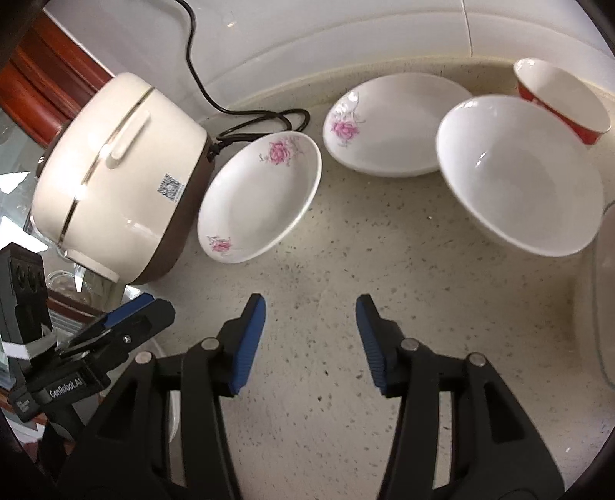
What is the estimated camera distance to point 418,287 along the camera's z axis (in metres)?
0.137

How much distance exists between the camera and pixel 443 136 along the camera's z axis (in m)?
0.123

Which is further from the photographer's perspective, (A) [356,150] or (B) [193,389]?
(A) [356,150]

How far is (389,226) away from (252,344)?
12.0 centimetres

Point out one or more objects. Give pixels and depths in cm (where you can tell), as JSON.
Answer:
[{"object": "worktop", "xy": [384, 269], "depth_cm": 15.2}, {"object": "white bowl", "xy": [523, 173]}, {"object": "flowered plate", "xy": [261, 196], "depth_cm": 23.6}, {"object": "speckled counter", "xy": [327, 404], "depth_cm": 13.4}]

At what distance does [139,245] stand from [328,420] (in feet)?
0.833

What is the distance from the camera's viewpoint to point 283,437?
0.444 ft

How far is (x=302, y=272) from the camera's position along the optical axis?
181mm

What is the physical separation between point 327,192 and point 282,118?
0.477 ft

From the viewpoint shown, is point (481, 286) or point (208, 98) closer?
point (481, 286)

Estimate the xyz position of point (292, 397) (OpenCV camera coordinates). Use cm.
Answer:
(-1.3, 10.7, 14.6)

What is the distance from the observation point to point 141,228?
0.712ft

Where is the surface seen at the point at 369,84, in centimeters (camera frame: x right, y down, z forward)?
(6.6, -18.3, 21.6)

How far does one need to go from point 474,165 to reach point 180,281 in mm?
318

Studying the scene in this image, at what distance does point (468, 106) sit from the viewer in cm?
11.9

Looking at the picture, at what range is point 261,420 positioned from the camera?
0.148 metres

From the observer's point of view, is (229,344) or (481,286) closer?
(229,344)

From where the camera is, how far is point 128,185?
0.645 feet
